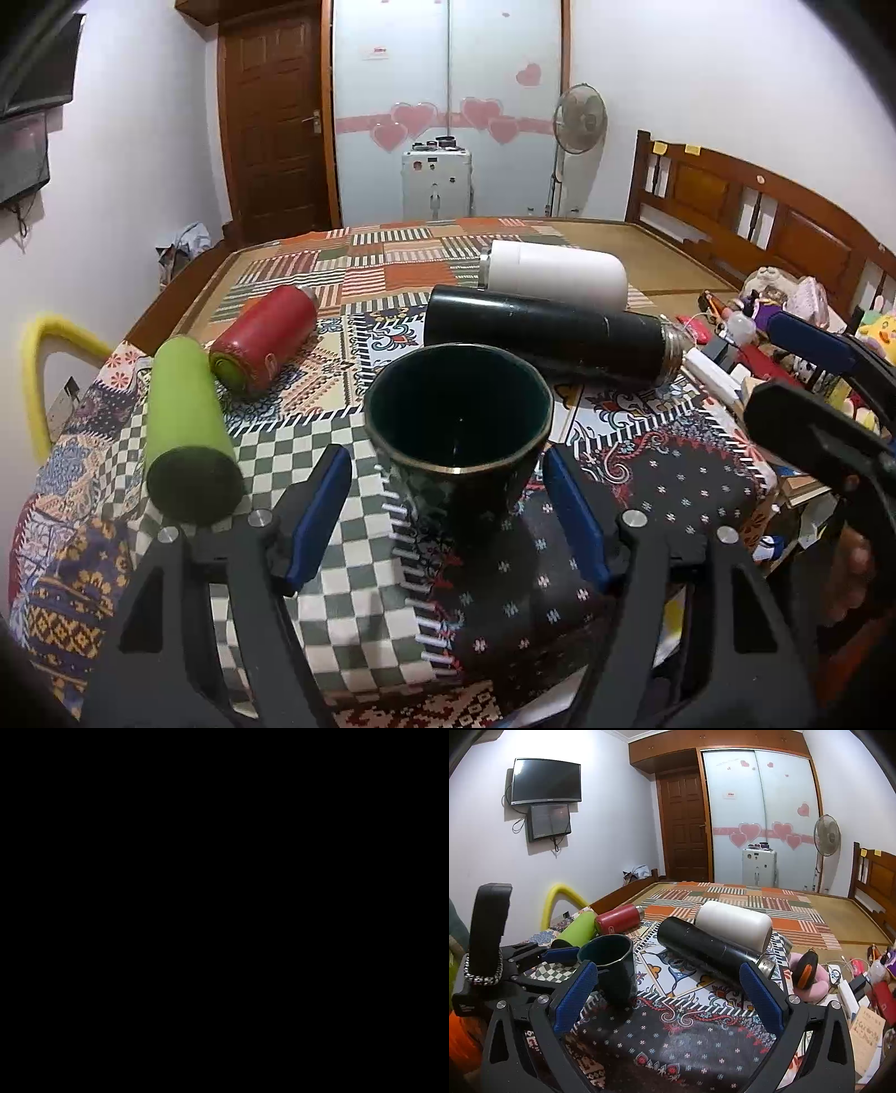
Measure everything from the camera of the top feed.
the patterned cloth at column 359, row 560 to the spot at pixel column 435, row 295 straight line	19.1 cm
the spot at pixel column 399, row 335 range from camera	33.6 cm
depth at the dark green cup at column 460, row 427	17.5 cm
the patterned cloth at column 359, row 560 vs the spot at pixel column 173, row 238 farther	The spot at pixel column 173, row 238
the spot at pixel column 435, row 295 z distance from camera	26.1 cm
